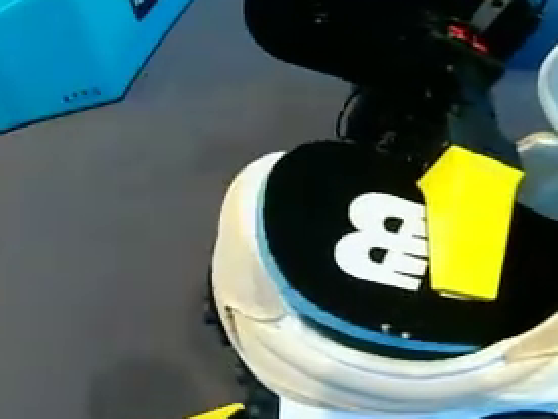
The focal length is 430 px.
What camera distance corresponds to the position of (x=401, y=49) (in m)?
0.161

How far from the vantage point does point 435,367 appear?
105mm

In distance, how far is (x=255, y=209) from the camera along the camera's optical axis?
0.116 m

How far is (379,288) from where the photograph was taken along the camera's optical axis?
10.5 cm

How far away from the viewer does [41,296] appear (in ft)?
0.888

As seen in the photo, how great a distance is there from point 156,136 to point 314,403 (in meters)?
0.273

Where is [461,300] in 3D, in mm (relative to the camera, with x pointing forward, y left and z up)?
(106, -49, -25)

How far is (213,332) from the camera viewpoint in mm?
223

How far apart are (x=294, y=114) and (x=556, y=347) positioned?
25.8cm

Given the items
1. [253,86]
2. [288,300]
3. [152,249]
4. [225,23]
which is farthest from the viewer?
[225,23]

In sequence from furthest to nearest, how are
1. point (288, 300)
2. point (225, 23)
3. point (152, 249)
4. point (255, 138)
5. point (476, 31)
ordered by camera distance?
point (225, 23) > point (255, 138) > point (152, 249) > point (476, 31) > point (288, 300)

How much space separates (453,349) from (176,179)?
0.794 feet

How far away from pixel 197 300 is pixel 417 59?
170 mm

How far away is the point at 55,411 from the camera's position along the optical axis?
0.705ft

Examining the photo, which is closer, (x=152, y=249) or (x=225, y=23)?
(x=152, y=249)

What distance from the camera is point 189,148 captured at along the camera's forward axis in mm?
321

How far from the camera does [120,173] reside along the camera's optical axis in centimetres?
32.5

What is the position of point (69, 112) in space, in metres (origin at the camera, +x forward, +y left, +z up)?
(0.410, 0.229, 0.104)

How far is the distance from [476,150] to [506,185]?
13 millimetres

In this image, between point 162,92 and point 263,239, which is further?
point 162,92

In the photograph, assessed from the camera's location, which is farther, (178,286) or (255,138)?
(255,138)

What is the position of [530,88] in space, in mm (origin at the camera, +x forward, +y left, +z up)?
(291, -195, 104)
